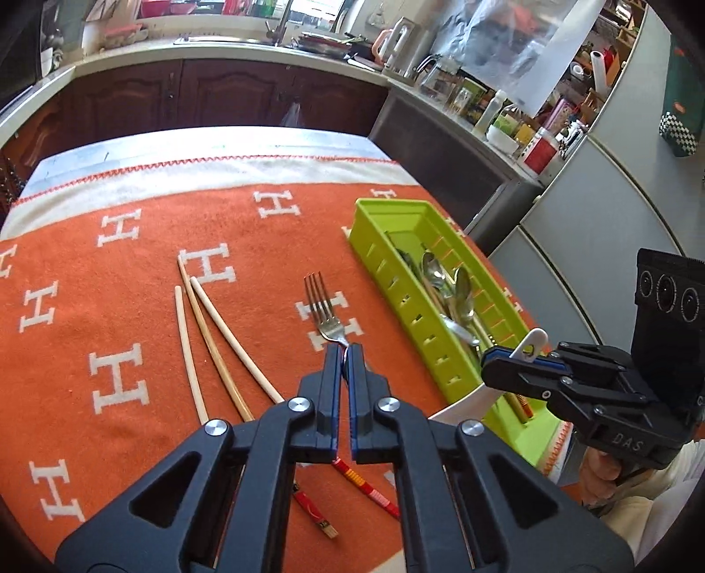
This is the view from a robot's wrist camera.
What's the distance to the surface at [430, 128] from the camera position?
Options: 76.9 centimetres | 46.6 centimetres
76.9 centimetres
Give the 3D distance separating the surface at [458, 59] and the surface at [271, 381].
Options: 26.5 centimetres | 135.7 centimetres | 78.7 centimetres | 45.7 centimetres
135.7 centimetres
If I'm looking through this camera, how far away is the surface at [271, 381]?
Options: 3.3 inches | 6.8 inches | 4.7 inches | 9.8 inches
6.8 inches
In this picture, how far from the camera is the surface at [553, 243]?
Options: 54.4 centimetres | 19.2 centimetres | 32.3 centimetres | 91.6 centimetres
54.4 centimetres
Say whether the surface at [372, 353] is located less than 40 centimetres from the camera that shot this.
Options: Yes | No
Yes
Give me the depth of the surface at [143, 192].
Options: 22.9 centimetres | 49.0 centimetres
22.9 centimetres
